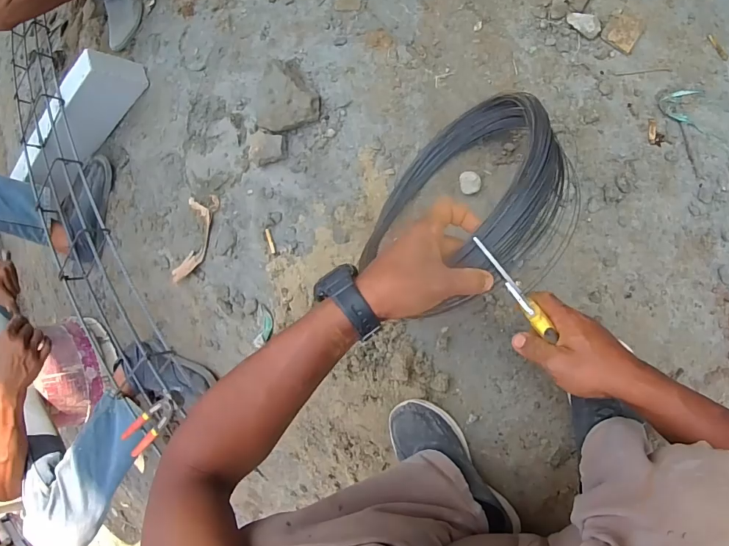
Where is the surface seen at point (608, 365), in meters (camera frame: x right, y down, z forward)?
(0.213, 0.090, 0.357)

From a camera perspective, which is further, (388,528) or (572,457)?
(572,457)

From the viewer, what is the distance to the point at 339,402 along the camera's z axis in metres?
0.735

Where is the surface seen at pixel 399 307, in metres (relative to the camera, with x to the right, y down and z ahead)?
(0.031, 0.031, 0.398)

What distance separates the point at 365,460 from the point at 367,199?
0.427m

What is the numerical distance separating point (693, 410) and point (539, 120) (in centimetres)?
34.1

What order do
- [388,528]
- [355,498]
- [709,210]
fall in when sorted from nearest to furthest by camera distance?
[388,528]
[355,498]
[709,210]

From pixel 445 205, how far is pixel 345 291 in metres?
0.132

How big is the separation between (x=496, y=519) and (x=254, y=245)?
624mm

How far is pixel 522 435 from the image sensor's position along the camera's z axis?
61.2cm

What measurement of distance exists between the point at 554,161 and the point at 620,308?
263 millimetres

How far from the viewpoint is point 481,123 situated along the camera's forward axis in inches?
24.10

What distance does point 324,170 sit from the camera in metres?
0.768

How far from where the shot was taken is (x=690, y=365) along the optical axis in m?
0.514

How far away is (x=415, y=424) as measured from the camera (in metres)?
0.624

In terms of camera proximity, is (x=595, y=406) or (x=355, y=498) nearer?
(x=355, y=498)

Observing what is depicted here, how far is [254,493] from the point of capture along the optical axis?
0.873m

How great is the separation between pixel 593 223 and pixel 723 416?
344mm

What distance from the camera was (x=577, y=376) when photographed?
0.366m

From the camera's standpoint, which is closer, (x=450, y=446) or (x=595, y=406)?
(x=595, y=406)

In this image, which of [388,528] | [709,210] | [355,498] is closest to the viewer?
[388,528]

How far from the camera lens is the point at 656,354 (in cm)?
53.7

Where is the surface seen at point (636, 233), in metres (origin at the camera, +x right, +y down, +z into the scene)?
(0.377, -0.048, 0.547)
